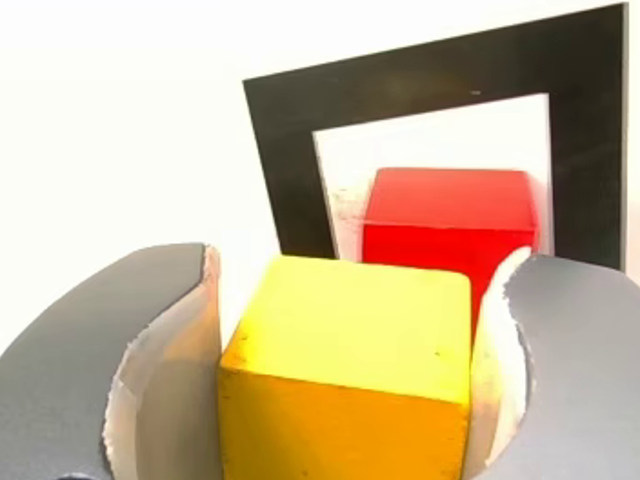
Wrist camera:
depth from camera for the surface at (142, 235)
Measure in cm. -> 23.3 centimeters.
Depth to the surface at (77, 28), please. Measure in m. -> 0.207 meters.
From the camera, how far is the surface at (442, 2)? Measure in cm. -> 19.2 centimeters.
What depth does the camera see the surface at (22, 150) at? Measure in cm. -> 22.6 centimeters.
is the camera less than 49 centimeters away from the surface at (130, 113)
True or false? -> True.
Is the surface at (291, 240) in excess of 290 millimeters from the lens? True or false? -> False.
